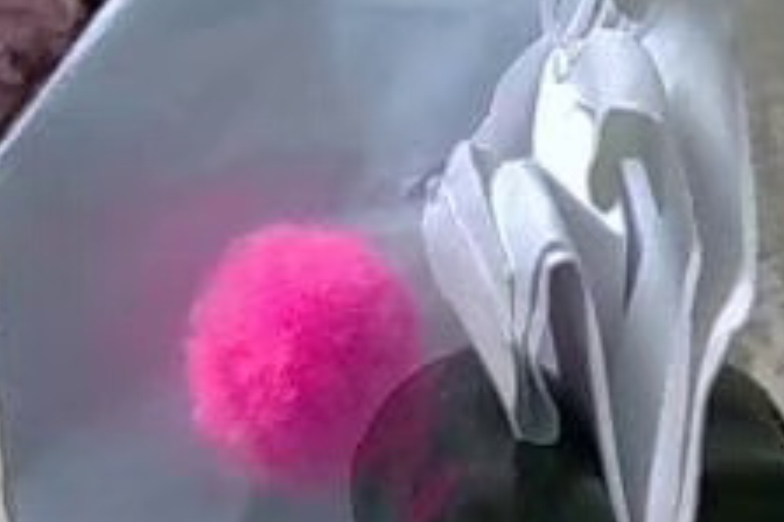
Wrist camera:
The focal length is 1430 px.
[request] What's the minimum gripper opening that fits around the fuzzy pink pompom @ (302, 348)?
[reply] 2cm
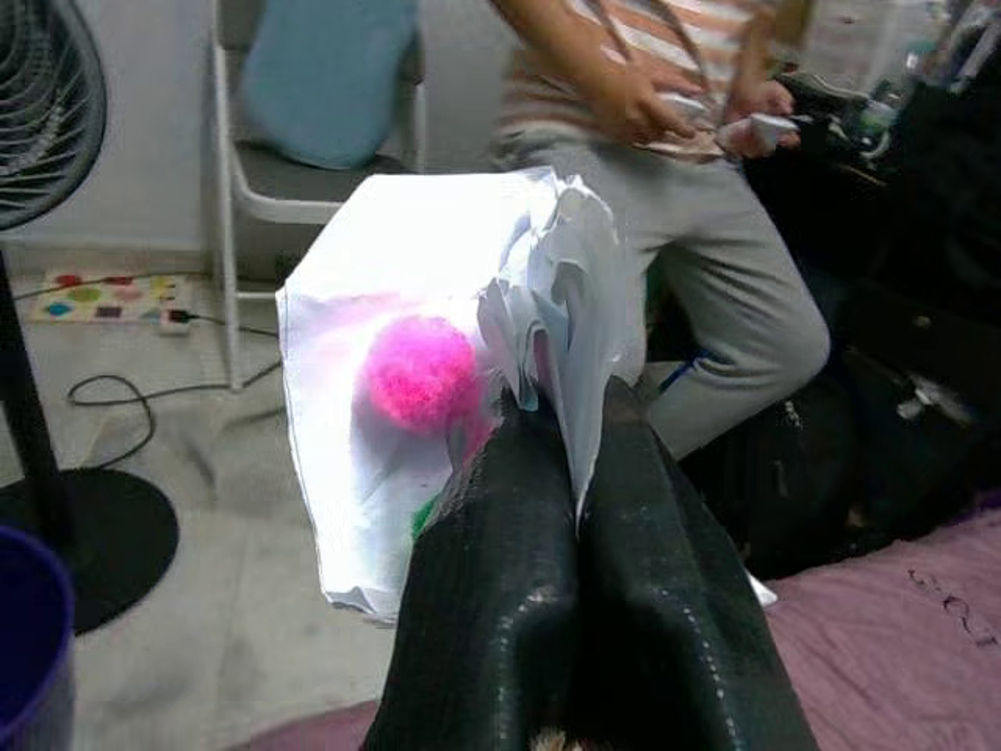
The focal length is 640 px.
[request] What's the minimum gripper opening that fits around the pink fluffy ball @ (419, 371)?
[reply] 2cm
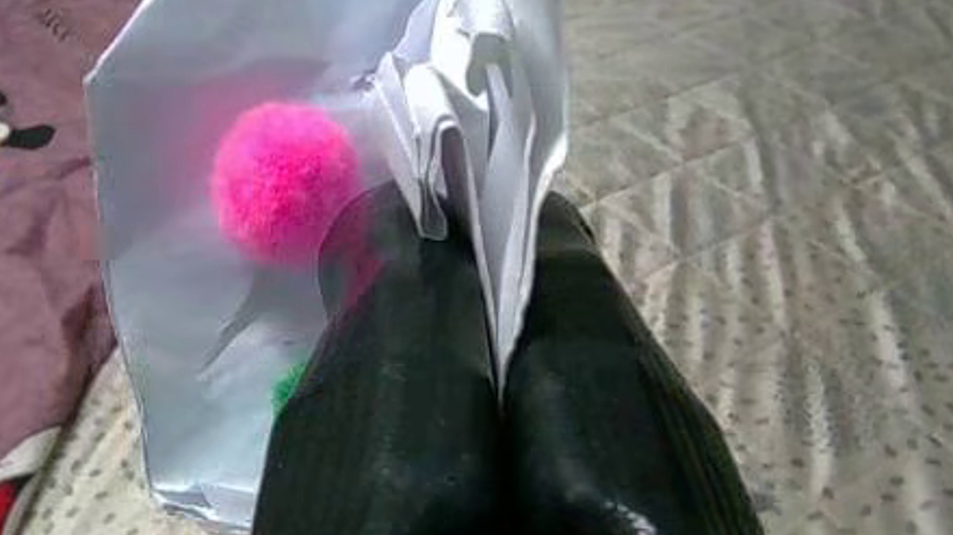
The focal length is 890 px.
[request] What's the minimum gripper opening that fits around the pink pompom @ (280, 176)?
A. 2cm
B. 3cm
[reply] A.
